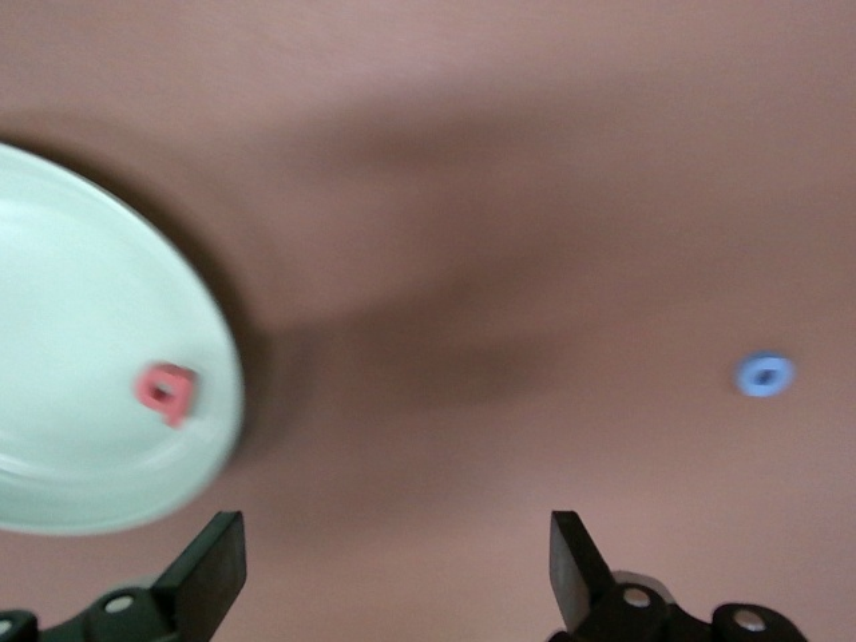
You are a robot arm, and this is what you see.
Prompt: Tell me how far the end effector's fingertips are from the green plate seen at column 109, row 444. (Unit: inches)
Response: 7.5 inches

